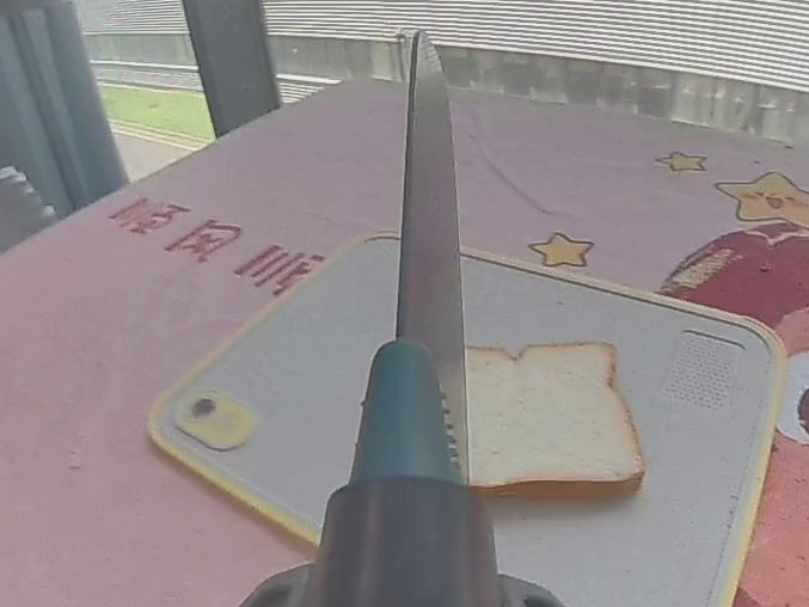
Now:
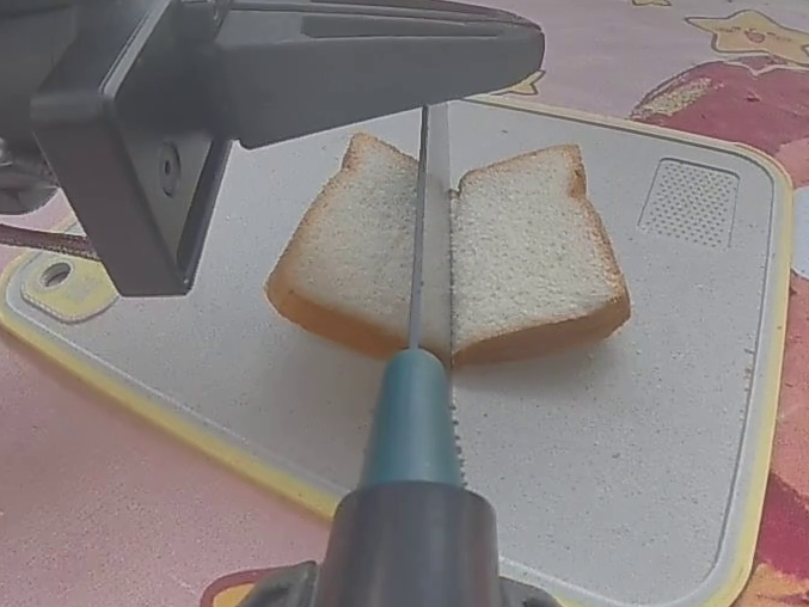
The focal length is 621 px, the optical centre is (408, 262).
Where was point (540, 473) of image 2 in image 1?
[575, 583]
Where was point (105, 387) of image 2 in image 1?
[255, 504]
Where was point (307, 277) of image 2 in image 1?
hidden
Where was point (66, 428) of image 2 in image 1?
[225, 534]
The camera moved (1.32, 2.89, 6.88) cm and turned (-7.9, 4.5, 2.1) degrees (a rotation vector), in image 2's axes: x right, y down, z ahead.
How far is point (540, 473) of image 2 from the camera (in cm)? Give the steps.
Match in image 1: (575, 583)
Lens distortion: too large to triangulate
Depth by eye ≈ 14.0 cm
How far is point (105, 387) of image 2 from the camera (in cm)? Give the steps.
Match in image 1: (255, 504)
Lens distortion: too large to triangulate
Depth by eye ≈ 17.1 cm
